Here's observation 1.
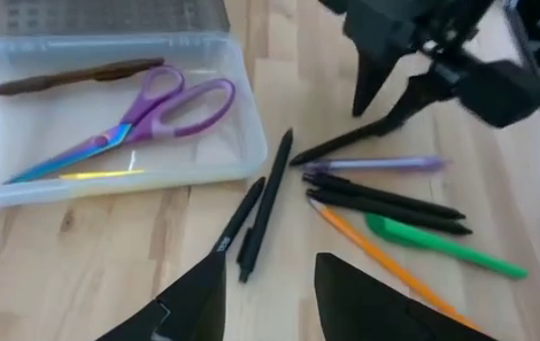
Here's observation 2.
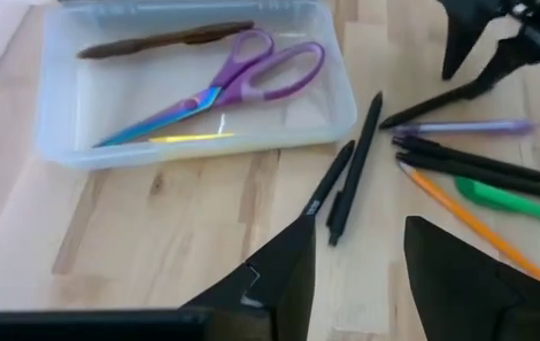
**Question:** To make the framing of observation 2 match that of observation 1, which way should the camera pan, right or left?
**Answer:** right

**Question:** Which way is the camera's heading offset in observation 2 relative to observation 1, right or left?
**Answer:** left

